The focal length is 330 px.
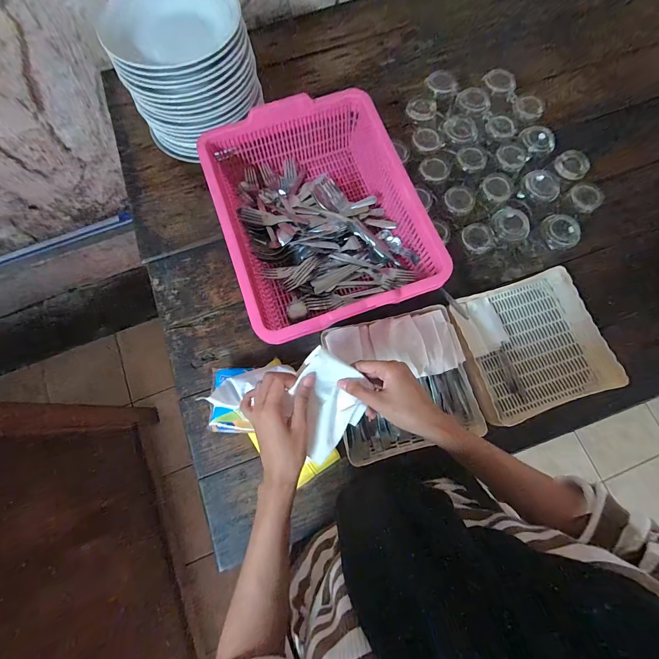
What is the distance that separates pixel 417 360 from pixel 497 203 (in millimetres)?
310

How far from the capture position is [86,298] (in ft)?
4.765

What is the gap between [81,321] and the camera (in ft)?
4.824

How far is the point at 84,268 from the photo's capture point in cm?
138.3

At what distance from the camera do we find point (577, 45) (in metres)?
0.826

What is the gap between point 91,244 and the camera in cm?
131.9

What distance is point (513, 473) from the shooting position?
33.4 centimetres

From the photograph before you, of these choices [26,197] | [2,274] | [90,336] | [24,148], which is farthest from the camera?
[90,336]

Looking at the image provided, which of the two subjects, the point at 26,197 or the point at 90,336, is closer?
the point at 26,197

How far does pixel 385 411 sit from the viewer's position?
14.46 inches

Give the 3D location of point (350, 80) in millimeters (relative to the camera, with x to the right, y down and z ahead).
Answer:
(50, -594, 781)

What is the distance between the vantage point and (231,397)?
1.591 ft

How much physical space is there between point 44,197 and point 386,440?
4.272ft

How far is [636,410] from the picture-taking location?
3.933 ft

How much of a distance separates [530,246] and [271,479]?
1.985 feet

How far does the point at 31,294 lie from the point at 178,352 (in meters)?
1.258

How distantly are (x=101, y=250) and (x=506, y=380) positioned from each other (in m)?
1.531

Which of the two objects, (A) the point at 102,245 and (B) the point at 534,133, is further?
(A) the point at 102,245

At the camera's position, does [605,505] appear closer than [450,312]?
Yes

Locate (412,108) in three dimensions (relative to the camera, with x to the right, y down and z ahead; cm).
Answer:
(15.6, -41.3, 61.3)

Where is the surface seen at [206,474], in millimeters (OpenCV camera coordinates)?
(-196, 232, 524)

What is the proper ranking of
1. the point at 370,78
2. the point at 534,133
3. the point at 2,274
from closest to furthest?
the point at 534,133
the point at 370,78
the point at 2,274

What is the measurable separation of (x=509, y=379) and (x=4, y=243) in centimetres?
162.6
